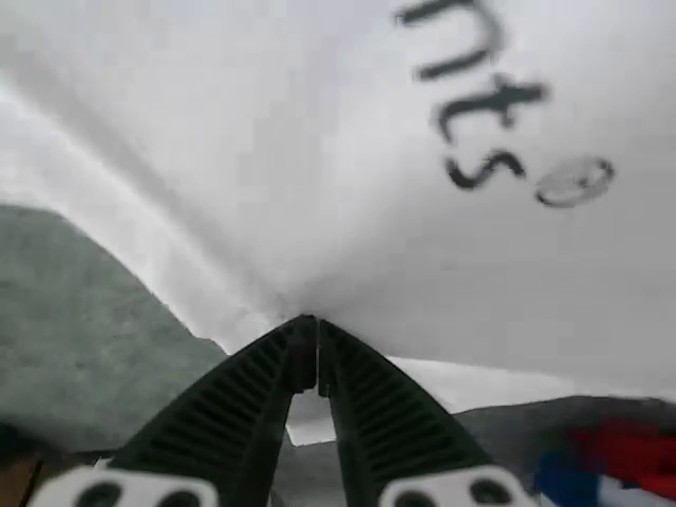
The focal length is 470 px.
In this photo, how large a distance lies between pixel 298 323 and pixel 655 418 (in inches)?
4.68

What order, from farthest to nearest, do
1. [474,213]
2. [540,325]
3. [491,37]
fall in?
[540,325]
[474,213]
[491,37]

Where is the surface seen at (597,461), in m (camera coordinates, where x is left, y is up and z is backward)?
(-0.080, -0.066, -0.153)

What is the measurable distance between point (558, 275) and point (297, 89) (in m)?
0.077

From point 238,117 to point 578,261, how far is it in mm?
86

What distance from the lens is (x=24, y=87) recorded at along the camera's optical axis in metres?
0.107

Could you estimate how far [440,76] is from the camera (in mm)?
92

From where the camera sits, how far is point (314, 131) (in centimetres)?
10.4

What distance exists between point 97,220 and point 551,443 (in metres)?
0.168

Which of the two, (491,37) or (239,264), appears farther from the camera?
(239,264)

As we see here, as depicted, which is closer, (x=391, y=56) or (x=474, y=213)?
(x=391, y=56)

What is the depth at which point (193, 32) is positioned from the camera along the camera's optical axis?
0.093 metres

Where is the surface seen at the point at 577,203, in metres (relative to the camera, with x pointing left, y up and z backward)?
(-0.050, 0.011, -0.105)

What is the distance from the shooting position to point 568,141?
9.6cm

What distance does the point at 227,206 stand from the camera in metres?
0.122

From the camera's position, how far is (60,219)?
13.5 cm

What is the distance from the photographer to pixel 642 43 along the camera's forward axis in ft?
0.270
